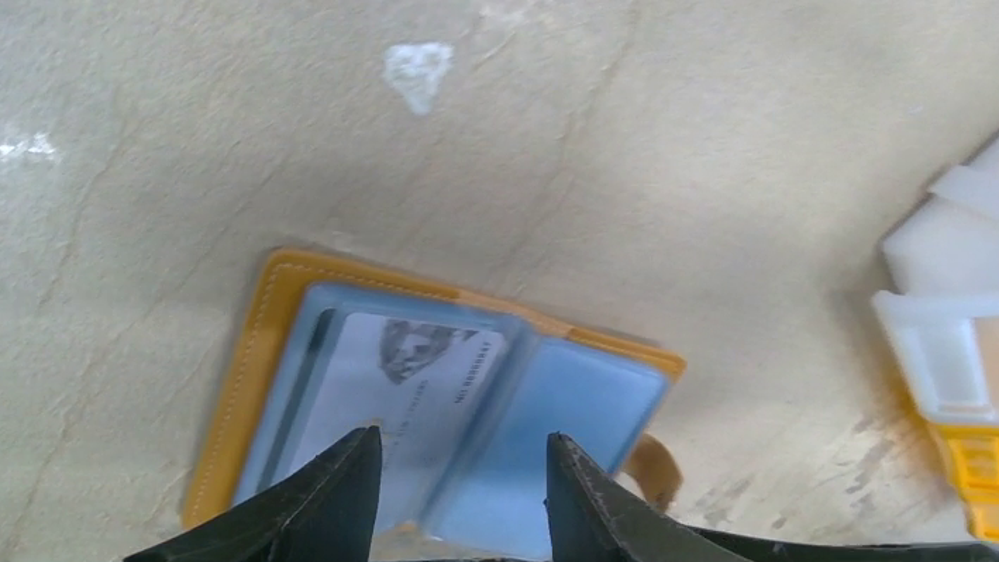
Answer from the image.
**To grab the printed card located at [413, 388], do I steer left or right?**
left

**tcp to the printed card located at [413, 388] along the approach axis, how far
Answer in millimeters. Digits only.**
34

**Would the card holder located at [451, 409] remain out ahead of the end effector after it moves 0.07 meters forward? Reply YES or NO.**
NO

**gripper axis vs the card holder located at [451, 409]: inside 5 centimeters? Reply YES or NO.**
YES

